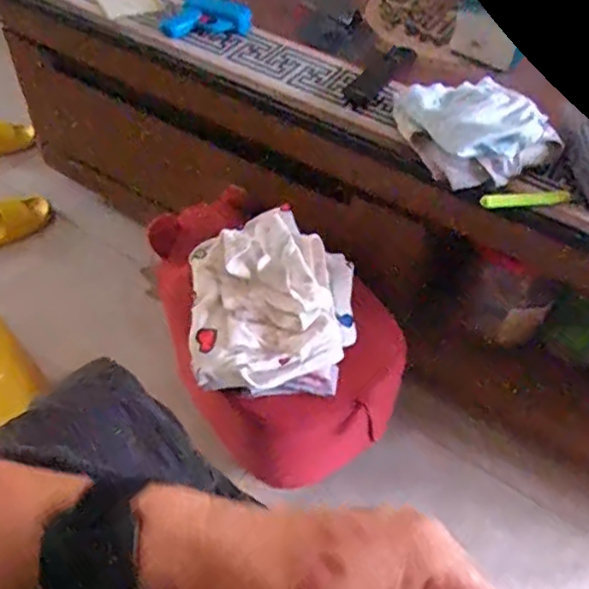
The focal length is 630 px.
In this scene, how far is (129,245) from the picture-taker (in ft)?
3.551

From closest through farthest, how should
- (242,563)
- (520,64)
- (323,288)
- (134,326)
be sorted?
(242,563) < (323,288) < (520,64) < (134,326)

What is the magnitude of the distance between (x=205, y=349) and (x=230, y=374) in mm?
38

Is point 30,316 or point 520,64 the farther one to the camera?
point 30,316

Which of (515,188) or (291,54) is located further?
(291,54)

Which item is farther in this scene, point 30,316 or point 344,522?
point 30,316

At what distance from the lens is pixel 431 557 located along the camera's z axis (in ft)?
0.757

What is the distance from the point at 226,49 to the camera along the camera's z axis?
85.8 centimetres

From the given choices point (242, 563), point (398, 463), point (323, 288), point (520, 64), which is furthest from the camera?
point (398, 463)

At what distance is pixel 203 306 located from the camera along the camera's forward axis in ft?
2.267

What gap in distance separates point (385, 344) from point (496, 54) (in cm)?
42.1

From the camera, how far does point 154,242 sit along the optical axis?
2.824 ft

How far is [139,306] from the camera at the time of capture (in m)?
1.098

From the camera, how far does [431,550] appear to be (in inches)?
9.13

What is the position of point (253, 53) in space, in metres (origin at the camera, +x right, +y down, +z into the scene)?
(-0.054, -0.323, 0.839)

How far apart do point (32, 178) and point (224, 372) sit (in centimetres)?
69.8

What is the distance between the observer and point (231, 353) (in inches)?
25.85

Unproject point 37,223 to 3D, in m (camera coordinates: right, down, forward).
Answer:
(-0.478, -0.133, 1.164)

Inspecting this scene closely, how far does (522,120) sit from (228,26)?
441 mm

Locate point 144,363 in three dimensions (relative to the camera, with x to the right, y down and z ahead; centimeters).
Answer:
(-26.0, 11.9, 108.5)

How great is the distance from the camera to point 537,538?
83.3 cm

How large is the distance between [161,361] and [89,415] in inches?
25.71

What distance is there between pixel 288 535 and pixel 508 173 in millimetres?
541
